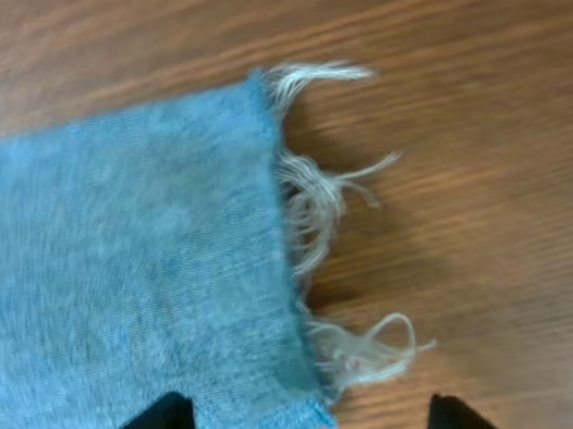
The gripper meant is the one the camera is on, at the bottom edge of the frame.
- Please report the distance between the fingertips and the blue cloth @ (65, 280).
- 10.6 centimetres
